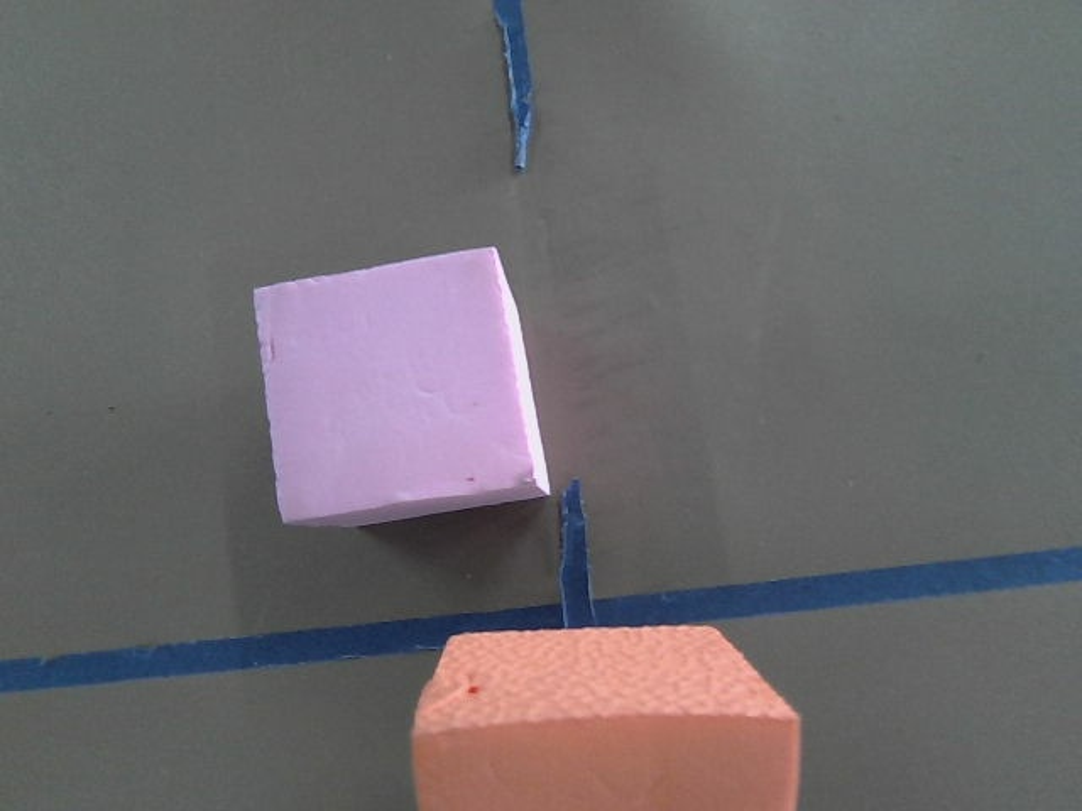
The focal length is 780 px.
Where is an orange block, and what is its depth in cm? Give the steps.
Pixel: (599, 718)
Edges: (416, 718), (798, 718)
Span in pixels = 798 - 416 = 382 px
True span ≈ 5.2 cm
Distance from the camera = focal length * true span / span in pixels = 780 * 5.2 / 382 = 10.6 cm
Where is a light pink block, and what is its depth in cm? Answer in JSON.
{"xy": [396, 375], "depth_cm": 19.1}
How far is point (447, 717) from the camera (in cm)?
10.9
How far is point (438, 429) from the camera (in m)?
0.188
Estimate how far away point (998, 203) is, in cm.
25.1
